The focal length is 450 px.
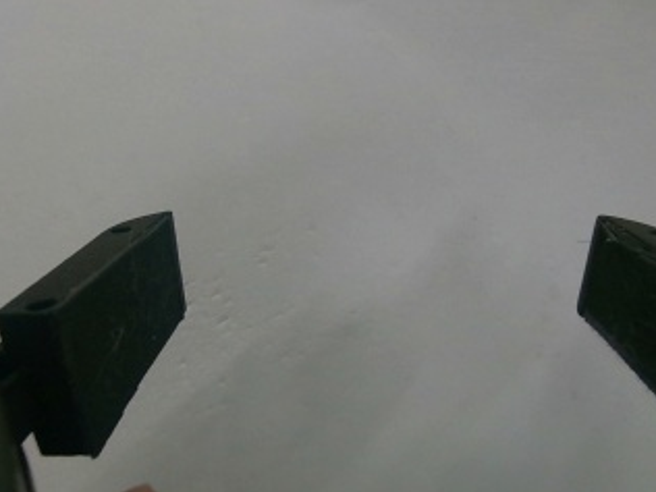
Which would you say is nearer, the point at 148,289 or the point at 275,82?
the point at 148,289

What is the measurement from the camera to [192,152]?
0.571ft

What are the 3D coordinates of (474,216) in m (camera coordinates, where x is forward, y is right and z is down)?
(0.158, 0.052, -0.010)

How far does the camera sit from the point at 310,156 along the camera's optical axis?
0.172 m

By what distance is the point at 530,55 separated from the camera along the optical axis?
19.3 centimetres

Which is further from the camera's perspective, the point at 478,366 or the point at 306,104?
the point at 306,104

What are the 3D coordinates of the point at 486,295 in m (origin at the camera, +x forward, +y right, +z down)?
(0.145, 0.052, 0.016)

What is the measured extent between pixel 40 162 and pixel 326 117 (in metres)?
0.109

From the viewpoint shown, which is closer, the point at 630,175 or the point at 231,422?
the point at 231,422

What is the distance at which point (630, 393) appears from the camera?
5.07 inches

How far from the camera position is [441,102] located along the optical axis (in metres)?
0.182

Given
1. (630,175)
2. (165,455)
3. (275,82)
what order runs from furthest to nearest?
(275,82)
(630,175)
(165,455)

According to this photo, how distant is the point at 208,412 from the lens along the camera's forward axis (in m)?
0.133

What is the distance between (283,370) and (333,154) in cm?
8.2

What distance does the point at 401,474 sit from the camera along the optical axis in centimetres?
12.3

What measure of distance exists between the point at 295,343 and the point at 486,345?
59 millimetres

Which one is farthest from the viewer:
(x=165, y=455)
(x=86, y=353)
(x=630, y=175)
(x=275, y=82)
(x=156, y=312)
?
(x=275, y=82)

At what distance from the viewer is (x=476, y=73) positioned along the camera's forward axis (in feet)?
0.619

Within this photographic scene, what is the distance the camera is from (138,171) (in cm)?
17.1

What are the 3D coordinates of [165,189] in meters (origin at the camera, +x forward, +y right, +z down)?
(0.167, -0.059, -0.020)

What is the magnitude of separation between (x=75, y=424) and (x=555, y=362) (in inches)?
4.96

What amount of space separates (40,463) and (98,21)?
0.600ft

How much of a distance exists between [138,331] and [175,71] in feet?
0.473
